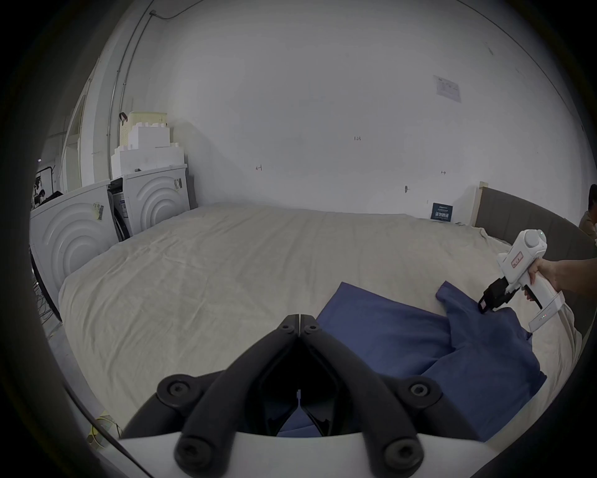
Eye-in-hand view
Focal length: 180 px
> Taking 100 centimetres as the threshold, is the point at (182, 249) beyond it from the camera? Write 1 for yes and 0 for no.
0
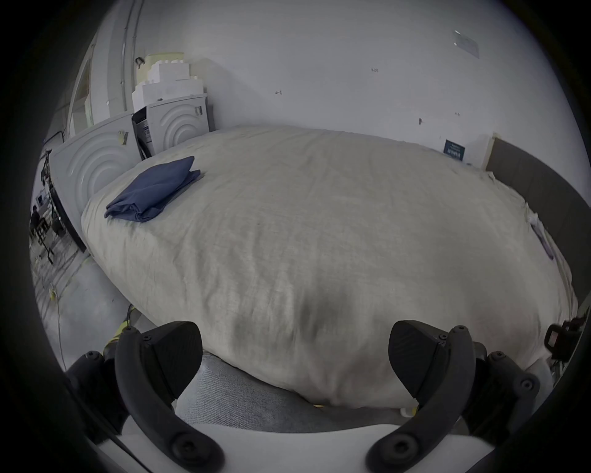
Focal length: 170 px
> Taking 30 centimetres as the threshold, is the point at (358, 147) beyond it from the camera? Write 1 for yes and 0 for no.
1
